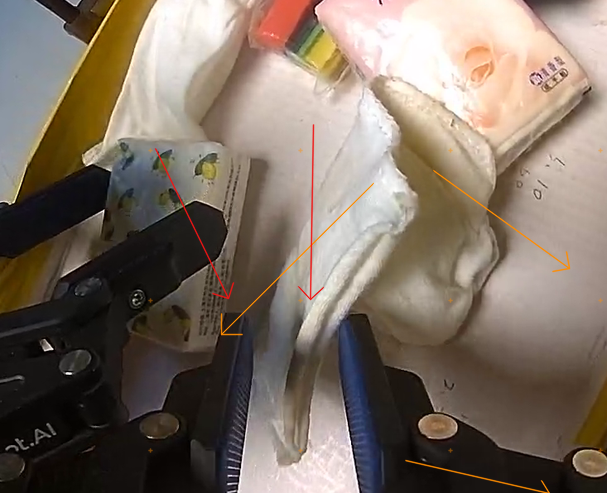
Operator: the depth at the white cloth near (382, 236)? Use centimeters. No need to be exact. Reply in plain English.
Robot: That's 12 cm.
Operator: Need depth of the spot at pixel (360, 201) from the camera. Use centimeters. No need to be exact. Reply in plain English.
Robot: The depth is 12 cm.
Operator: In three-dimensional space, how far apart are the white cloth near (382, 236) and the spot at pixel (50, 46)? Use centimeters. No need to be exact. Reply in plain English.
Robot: Roughly 222 cm.
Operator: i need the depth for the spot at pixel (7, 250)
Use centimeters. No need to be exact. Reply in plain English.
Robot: The camera is 17 cm from the spot at pixel (7, 250).
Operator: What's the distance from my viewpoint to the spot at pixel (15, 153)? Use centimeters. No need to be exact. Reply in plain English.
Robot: It's roughly 176 cm from the lens.
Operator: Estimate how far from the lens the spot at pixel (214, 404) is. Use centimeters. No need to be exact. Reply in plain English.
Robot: 9 cm, roughly.
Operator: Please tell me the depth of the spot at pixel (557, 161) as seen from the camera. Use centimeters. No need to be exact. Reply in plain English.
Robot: Its depth is about 15 cm.
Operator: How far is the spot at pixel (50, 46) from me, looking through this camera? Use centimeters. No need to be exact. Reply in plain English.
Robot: The depth is 185 cm.
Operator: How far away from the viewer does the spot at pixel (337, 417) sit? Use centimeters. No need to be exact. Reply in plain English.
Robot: I'd estimate 16 cm.
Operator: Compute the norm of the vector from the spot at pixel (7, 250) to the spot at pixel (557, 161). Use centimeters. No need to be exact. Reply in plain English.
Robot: That's roughly 20 cm.
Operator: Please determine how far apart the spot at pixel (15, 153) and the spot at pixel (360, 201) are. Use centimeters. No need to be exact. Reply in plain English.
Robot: Around 203 cm, point to point.
